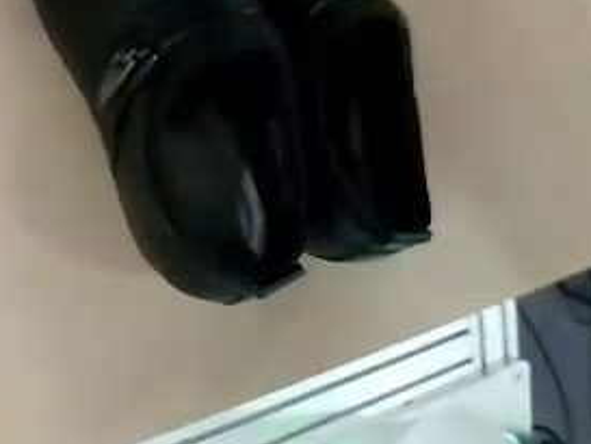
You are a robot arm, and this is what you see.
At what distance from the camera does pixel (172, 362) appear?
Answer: Looks like 0.422 metres.
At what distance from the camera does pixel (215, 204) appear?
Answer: Looks like 0.331 metres.
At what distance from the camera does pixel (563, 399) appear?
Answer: Looks like 1.959 metres.
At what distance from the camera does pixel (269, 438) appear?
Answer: Looks like 0.620 metres.
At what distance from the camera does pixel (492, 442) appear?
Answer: Looks like 0.647 metres.
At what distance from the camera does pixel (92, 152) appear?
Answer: Looks like 0.388 metres.
